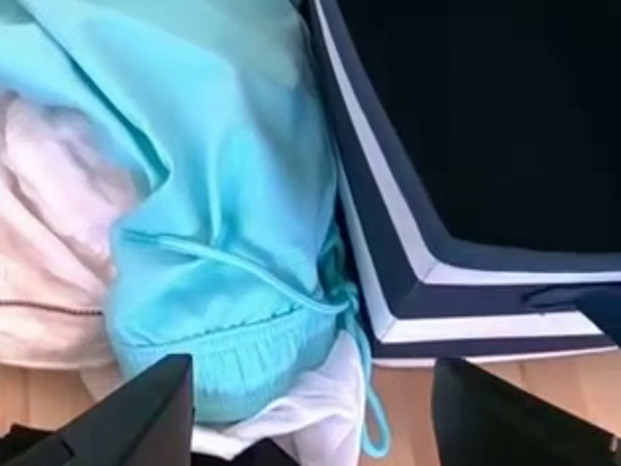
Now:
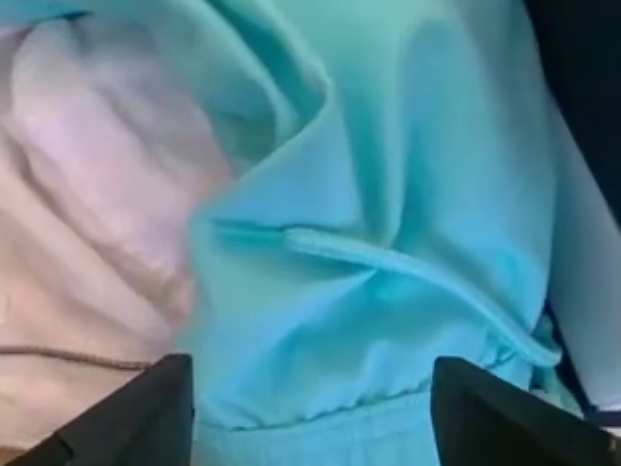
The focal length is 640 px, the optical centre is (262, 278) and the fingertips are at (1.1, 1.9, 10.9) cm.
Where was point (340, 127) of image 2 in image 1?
[184, 184]
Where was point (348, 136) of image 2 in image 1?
[189, 188]
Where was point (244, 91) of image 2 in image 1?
[132, 162]
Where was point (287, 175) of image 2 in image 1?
[157, 208]
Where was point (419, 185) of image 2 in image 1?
[232, 213]
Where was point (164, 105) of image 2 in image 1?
[102, 153]
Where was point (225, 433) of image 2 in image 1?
[132, 349]
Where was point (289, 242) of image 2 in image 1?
[161, 244]
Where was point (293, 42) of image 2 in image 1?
[155, 141]
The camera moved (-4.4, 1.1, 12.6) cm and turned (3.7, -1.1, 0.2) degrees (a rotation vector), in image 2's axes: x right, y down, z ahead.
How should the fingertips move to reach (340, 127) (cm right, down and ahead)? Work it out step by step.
In image 1: (184, 184)
Lens distortion: small
Corrected for the turn = (184, 184) rotated by (-3.7, 1.1, -0.2) degrees = (197, 226)
Parallax in x = 197 - 340 = -143 px
Pixels from centre = 197 - 262 = -65 px
Depth = (focal length × move right - pixels from centre × move ahead) / parallax = (640 × (-4.4) - (-65) × 12.6) / (-143) = (-2816 - (-819)) / (-143) = -1997 / (-143) = 14.0 cm
Right of the camera = (x - centre x) × depth / focal length = (340 - 262) × 14.0 / 640 = 1.7 cm
Down from the camera = (y - centre y) × depth / focal length = (127 - 278) × 14.0 / 640 = -3.3 cm
Offset = (right, down, depth) - fingertips = (1.7, -3.3, 14.0) - (1.1, 1.9, 10.9) = (0.6, -5.2, 3.1) cm
If I closed now, would that point be between the fingertips? no
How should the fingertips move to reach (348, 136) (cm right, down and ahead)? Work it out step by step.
In image 1: (189, 188)
Lens distortion: small
Corrected for the turn = (189, 188) rotated by (-3.7, 1.1, -0.2) degrees = (202, 230)
Parallax in x = 202 - 348 = -146 px
Pixels from centre = 202 - 262 = -60 px
Depth = (focal length × move right - pixels from centre × move ahead) / parallax = (640 × (-4.4) - (-60) × 12.6) / (-146) = (-2816 - (-756)) / (-146) = -2060 / (-146) = 14.1 cm
Right of the camera = (x - centre x) × depth / focal length = (348 - 262) × 14.1 / 640 = 1.9 cm
Down from the camera = (y - centre y) × depth / focal length = (136 - 278) × 14.1 / 640 = -3.1 cm
Offset = (right, down, depth) - fingertips = (1.9, -3.1, 14.1) - (1.1, 1.9, 10.9) = (0.8, -5.0, 3.2) cm
If I closed now, would that point be between the fingertips? no
